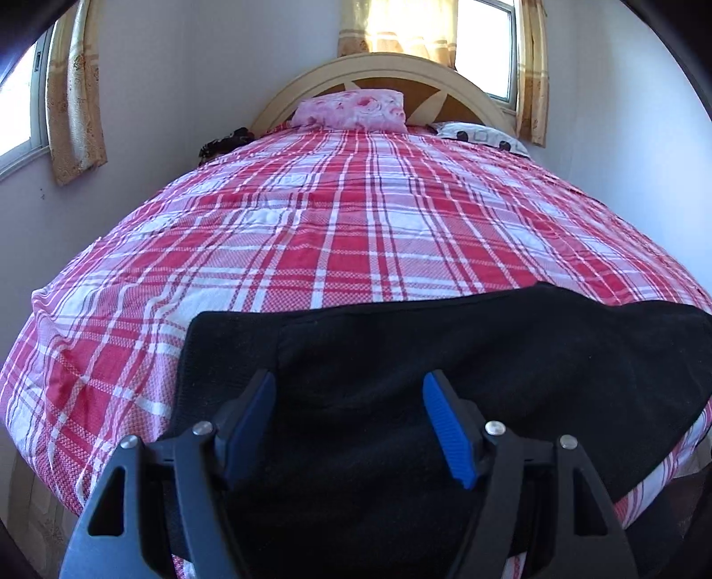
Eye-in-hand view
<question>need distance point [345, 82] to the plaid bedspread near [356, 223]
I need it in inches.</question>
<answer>That's roughly 64.9 in.</answer>
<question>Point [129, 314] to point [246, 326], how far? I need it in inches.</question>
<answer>4.9 in or so.</answer>
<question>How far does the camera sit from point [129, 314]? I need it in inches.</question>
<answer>I'd estimate 6.5 in.</answer>
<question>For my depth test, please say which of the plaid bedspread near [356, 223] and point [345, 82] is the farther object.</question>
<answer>Point [345, 82] sits farther back.</answer>
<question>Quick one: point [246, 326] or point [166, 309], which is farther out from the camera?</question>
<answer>Point [166, 309], I'd say.</answer>
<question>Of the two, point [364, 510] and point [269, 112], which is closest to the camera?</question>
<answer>Point [364, 510], it seems.</answer>
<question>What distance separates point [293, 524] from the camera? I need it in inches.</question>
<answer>3.1 in.</answer>
